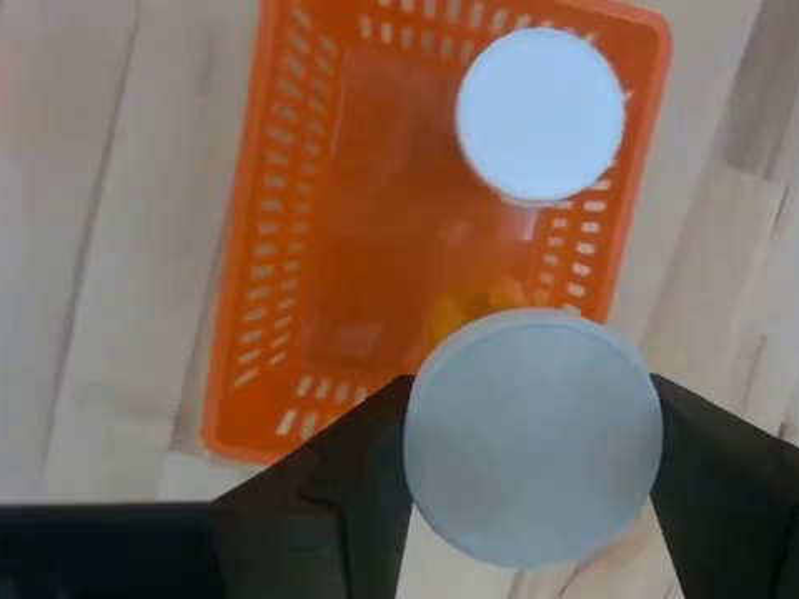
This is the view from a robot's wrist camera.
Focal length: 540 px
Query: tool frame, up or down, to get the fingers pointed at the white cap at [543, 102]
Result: up
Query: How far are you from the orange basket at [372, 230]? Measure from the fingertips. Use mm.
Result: 121 millimeters
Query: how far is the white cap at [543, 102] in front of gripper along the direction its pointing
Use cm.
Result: 5.6 centimeters
